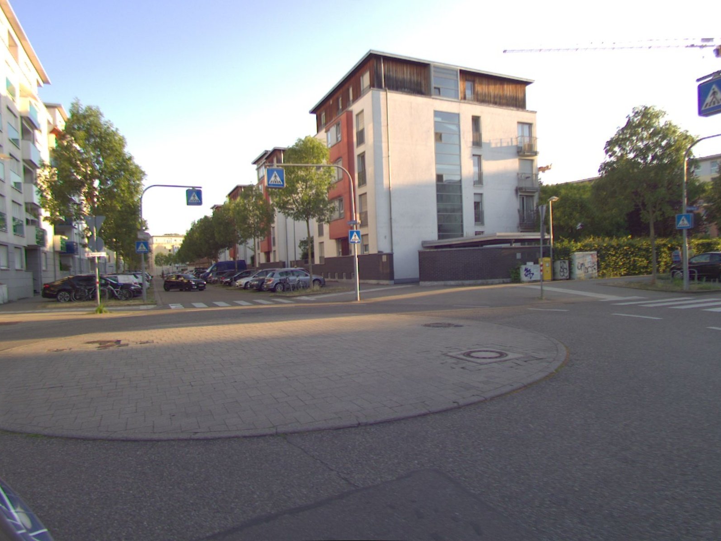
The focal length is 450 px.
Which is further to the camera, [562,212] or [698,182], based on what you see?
[562,212]

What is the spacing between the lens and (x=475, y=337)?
8.54m

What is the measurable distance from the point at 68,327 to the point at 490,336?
1186 cm

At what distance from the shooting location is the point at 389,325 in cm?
1079

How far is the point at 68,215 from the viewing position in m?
20.6

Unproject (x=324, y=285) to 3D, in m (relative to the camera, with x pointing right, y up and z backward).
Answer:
(-2.46, -0.96, -30.69)

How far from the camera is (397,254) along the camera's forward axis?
98.5ft

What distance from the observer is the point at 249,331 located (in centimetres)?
1035

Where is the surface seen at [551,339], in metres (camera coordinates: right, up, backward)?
(3.39, -1.19, -7.98)

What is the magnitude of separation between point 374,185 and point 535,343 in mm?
22777

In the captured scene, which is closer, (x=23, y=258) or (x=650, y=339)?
(x=650, y=339)

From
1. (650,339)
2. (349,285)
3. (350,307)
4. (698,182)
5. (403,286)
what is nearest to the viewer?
(650,339)

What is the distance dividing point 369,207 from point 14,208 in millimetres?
22433

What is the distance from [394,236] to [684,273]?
1581 cm

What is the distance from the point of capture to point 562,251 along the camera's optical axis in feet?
83.2

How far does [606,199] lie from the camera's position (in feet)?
70.0

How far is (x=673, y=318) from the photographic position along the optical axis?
1101 centimetres

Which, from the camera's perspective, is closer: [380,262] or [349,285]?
[380,262]

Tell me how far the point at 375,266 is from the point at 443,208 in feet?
21.5

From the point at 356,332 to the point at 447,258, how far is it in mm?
15549

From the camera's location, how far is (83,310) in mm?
19007

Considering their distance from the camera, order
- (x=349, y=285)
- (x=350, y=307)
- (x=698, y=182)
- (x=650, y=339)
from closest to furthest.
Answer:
(x=650, y=339), (x=350, y=307), (x=698, y=182), (x=349, y=285)

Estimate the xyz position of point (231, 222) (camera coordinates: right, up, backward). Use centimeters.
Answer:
(-1356, 495, -4728)
